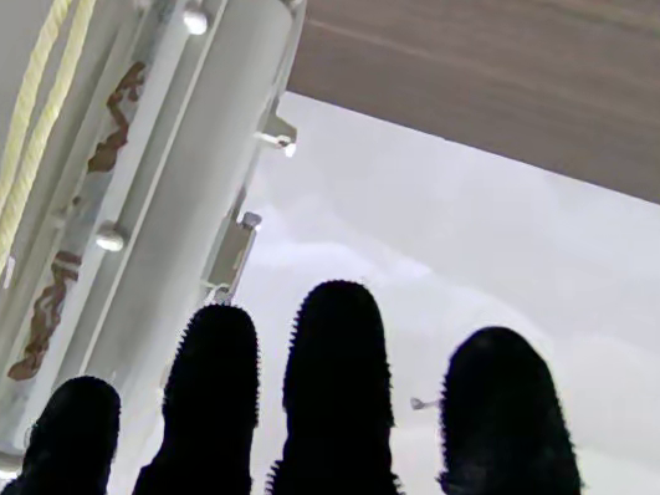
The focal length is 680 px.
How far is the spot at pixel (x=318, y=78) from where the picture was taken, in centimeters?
44 cm

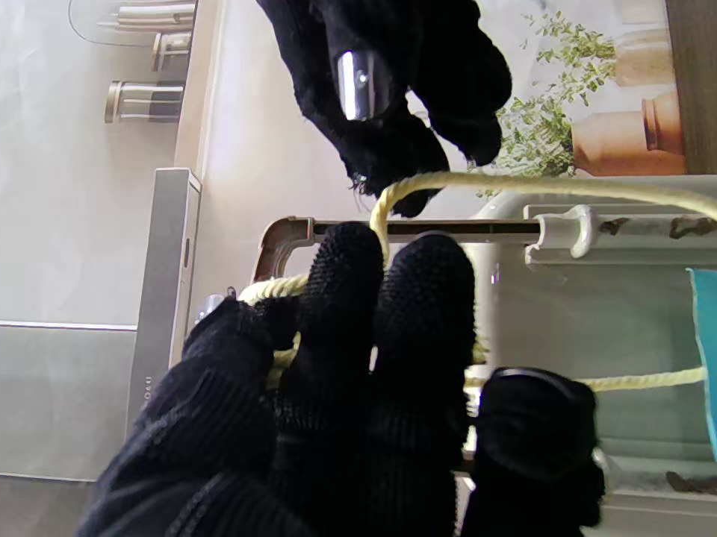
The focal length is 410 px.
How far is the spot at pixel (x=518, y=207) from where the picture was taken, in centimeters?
21 cm

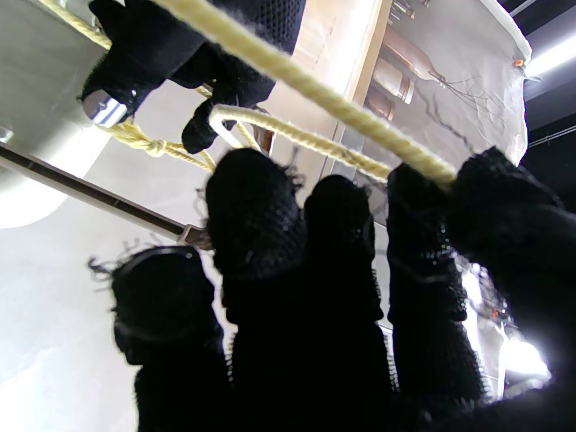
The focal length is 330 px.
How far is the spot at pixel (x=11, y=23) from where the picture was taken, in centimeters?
22 cm

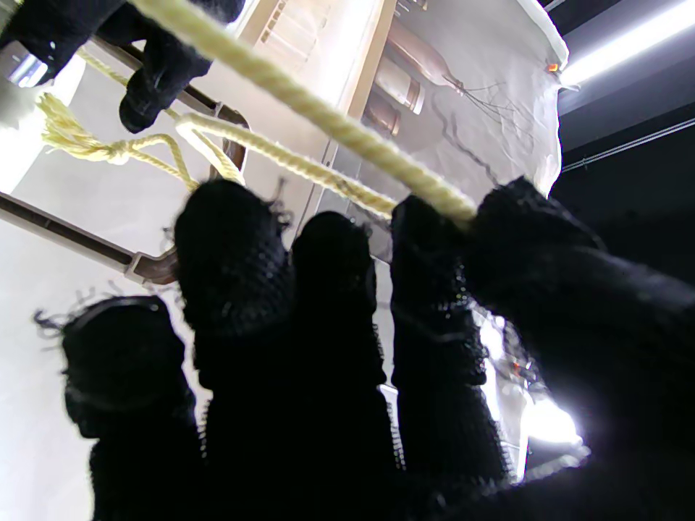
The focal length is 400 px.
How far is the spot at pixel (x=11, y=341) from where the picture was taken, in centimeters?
38 cm

